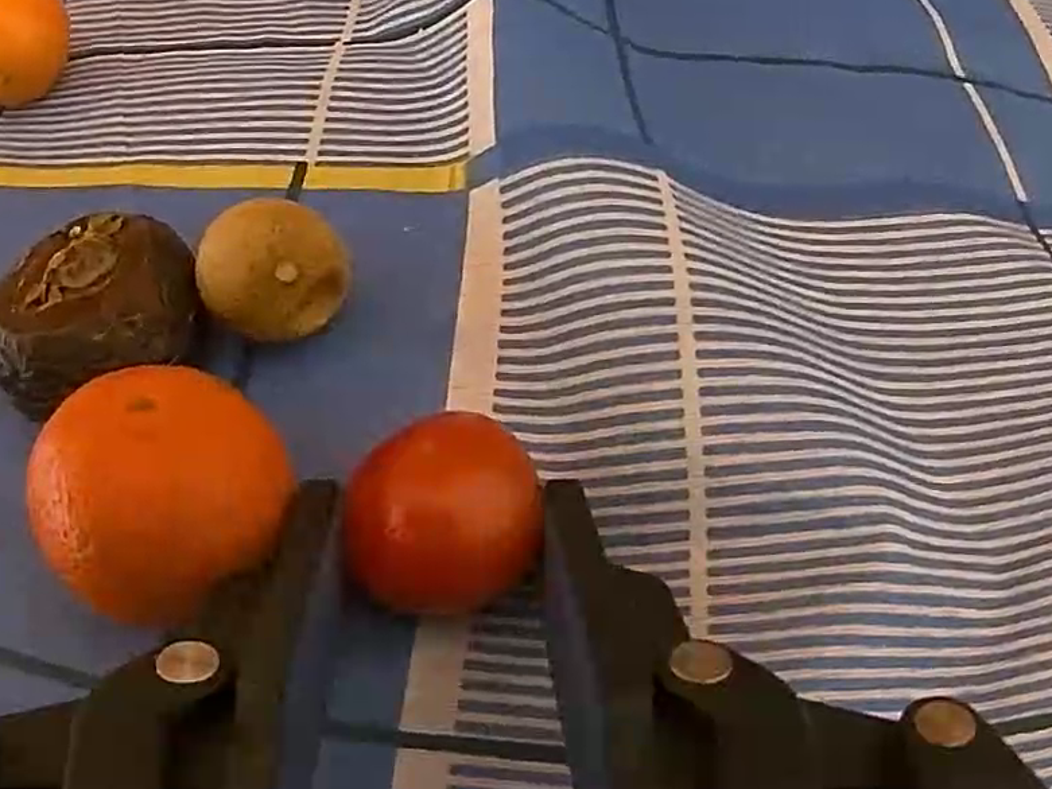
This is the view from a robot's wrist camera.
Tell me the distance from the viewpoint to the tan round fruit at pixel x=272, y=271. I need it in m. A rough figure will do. approximately 0.14 m
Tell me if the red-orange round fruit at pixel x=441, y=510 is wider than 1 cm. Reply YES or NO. YES
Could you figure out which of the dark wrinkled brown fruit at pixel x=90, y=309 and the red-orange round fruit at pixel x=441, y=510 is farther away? the dark wrinkled brown fruit
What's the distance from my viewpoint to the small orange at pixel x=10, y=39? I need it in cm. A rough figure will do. approximately 18 cm
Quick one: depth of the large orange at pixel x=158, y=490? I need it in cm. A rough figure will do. approximately 10 cm
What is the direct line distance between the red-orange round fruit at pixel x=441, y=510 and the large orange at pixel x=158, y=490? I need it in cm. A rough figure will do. approximately 4 cm
